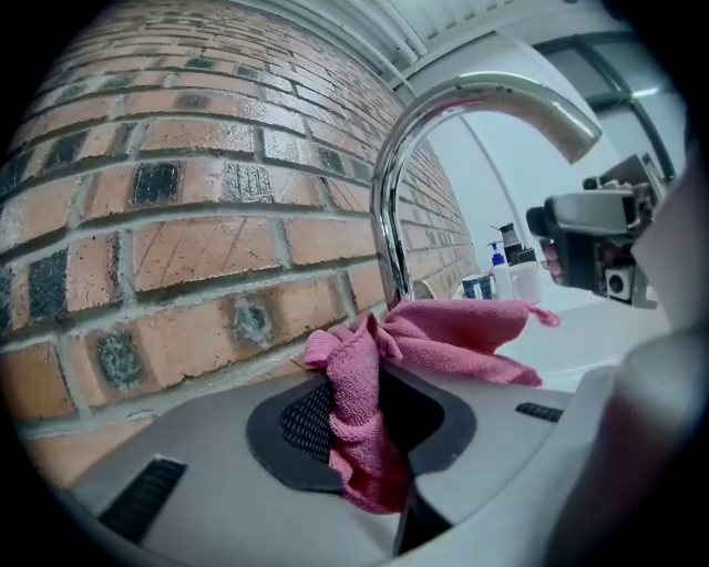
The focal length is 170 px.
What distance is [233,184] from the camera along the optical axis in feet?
0.377

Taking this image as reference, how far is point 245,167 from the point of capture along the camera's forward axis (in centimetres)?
12.4

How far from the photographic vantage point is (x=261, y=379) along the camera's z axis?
0.346ft

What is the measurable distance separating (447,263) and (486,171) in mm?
1147

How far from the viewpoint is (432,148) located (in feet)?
3.682

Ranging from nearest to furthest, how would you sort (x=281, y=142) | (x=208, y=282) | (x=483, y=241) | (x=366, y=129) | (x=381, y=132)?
(x=208, y=282) → (x=281, y=142) → (x=366, y=129) → (x=381, y=132) → (x=483, y=241)

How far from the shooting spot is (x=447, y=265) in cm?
47.7

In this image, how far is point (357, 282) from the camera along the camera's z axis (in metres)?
0.196

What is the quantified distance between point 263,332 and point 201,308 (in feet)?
0.157

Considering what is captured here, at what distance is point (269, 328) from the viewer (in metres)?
0.120

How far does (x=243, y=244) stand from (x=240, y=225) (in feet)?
0.055

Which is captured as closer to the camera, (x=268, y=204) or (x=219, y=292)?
(x=219, y=292)

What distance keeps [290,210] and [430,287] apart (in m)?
0.310

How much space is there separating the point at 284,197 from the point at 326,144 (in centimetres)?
13.8

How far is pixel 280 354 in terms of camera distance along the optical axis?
0.121 m

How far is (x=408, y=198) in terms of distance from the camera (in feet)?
1.227

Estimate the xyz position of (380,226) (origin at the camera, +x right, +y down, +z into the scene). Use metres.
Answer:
(0.018, -0.040, 0.119)

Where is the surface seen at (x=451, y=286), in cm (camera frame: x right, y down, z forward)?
(28.8, 1.7, 46.4)

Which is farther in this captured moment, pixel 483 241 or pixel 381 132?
pixel 483 241

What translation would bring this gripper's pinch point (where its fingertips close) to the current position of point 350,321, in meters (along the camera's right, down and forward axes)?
(-0.014, -0.009, 0.068)

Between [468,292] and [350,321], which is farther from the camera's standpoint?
[468,292]

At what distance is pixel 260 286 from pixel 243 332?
38mm

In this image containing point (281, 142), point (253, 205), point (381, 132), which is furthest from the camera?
point (381, 132)

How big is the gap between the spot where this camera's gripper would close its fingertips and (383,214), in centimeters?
10.3

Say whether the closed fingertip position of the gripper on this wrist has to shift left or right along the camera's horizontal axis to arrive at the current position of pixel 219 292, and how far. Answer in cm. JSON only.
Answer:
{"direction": "left", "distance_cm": 10.4}

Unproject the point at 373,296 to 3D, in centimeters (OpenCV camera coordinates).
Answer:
(2.3, 2.0, 21.2)

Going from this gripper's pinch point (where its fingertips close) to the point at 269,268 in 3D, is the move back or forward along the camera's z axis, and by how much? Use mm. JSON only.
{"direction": "forward", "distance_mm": 19}
